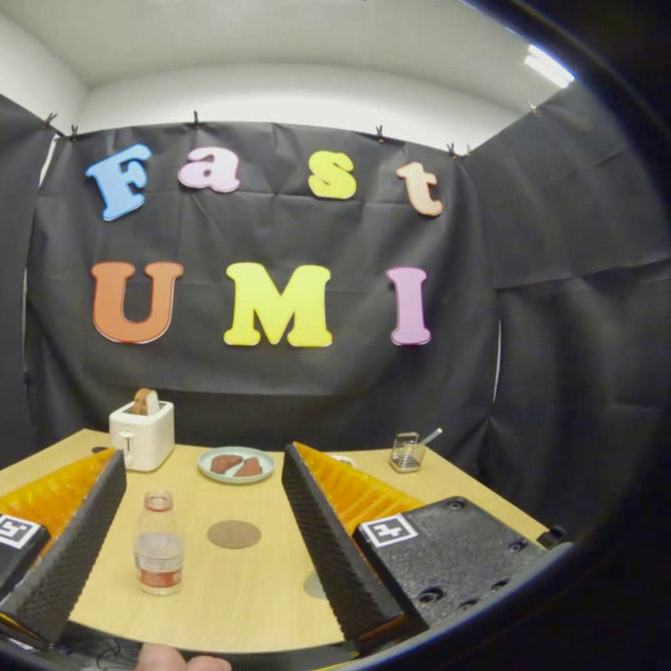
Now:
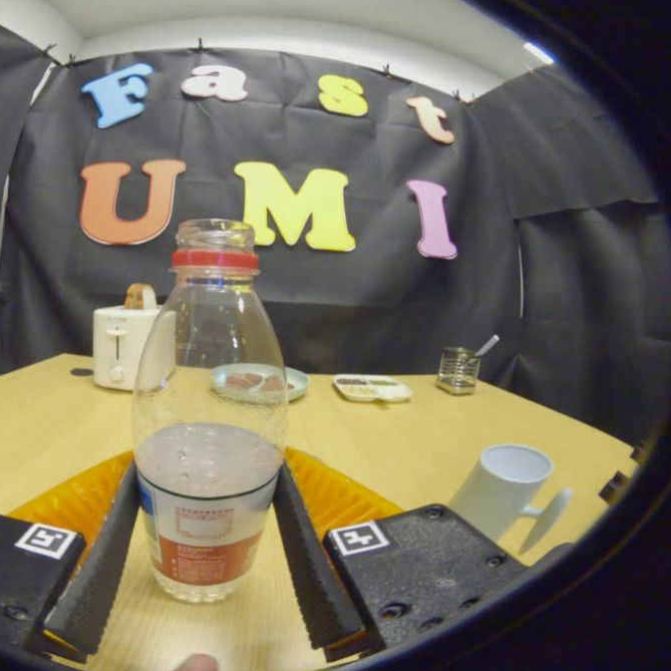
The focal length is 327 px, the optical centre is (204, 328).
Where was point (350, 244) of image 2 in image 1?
[327, 340]
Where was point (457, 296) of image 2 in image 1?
[429, 374]
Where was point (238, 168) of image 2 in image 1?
[230, 270]
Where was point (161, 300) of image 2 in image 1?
[163, 397]
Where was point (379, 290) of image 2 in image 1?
[351, 379]
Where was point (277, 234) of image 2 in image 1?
[262, 335]
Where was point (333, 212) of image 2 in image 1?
[314, 310]
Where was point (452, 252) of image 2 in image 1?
[425, 338]
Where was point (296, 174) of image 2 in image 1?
[282, 273]
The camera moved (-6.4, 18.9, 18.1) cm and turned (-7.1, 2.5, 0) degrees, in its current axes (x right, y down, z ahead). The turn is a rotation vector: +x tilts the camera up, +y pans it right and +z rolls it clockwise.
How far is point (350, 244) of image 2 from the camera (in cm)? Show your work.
Match in image 1: (327, 340)
Lens distortion: too large to triangulate
Depth by eye ≈ 84.3 cm
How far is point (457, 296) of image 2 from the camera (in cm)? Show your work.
Match in image 1: (429, 374)
Lens distortion: too large to triangulate
Depth by eye ≈ 82.8 cm
